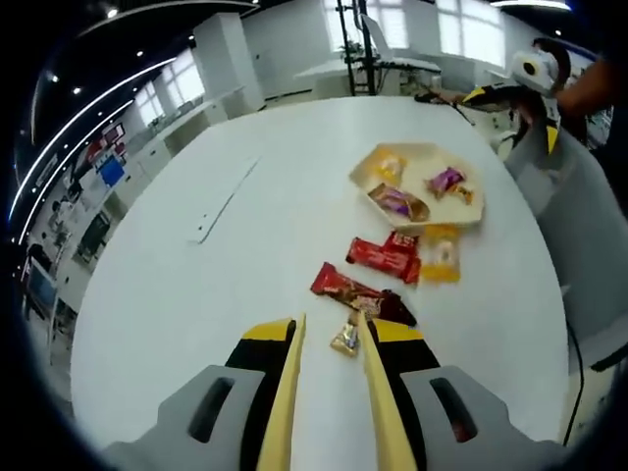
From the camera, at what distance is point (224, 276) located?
0.264m

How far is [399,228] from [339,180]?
0.162 metres

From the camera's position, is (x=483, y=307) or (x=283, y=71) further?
(x=283, y=71)

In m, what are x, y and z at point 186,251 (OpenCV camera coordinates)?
(-0.259, 0.034, 0.312)

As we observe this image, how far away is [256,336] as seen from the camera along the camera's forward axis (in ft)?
0.278

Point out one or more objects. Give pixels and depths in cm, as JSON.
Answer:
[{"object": "dark red bar", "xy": [359, 293], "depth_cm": 20.4}, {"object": "desk", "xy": [196, 294], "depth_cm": 25.1}, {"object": "yellow packet", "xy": [442, 256], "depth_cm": 20.3}]

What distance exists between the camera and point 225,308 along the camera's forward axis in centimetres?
23.1

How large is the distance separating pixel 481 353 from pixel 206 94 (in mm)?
4987

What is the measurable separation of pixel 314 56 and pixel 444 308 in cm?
471.2

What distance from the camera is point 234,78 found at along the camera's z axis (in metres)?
2.789

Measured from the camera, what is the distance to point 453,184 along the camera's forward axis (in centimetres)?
28.0

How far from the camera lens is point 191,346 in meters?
0.198

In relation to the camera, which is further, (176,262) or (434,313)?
(176,262)

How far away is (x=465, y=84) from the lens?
1.683 metres

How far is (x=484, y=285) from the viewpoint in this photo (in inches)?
7.45

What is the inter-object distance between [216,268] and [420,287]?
0.915 ft

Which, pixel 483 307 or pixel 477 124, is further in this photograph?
pixel 477 124

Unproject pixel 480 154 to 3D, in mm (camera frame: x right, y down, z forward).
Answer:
(336, -174, 347)
